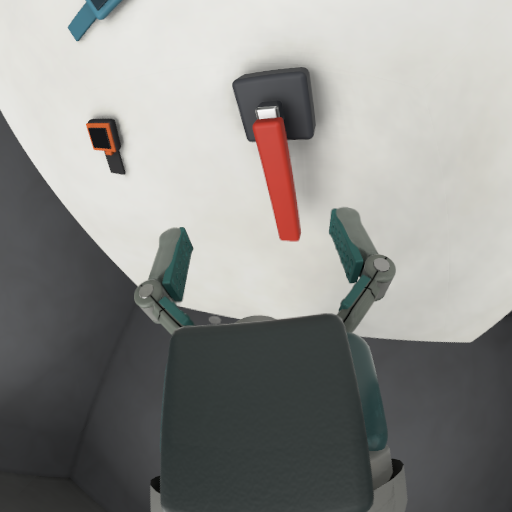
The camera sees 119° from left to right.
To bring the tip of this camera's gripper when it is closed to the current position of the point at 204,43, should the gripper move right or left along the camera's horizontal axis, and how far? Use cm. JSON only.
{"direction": "left", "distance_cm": 4.6}

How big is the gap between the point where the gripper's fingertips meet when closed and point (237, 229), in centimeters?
23.7

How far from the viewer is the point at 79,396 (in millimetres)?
1663

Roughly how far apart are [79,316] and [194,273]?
1994 millimetres

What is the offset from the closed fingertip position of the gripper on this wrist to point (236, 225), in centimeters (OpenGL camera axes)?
(-2.9, 2.9, -22.7)

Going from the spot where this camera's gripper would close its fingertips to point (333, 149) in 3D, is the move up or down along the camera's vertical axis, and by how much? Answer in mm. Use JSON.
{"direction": "up", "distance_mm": 89}

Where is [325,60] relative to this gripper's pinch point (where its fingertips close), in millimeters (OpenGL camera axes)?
(54, 142, -28)

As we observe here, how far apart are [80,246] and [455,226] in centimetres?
235.2

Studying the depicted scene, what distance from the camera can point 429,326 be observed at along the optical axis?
1.417 ft

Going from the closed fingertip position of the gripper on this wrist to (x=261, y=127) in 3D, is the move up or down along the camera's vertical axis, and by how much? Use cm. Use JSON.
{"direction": "up", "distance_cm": 7.8}

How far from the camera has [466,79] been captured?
10.9cm

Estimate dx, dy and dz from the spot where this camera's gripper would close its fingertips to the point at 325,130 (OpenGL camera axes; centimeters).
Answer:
(6.3, 10.2, -8.1)

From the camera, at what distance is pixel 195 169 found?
281 millimetres

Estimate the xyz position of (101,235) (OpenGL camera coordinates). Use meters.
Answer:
(-0.365, 0.048, -0.501)

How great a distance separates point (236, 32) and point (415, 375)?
212.7 cm

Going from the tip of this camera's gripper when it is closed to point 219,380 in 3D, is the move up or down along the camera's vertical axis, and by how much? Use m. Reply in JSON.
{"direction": "down", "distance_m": 0.033}

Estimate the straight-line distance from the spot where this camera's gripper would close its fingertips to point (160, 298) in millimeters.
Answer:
57

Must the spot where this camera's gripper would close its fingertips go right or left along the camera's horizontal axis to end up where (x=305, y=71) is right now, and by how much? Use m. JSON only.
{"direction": "right", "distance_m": 0.036}

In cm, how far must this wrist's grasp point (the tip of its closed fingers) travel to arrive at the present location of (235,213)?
21.4

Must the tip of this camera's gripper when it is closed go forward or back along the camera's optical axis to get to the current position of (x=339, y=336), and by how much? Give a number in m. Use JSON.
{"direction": "back", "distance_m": 0.082}
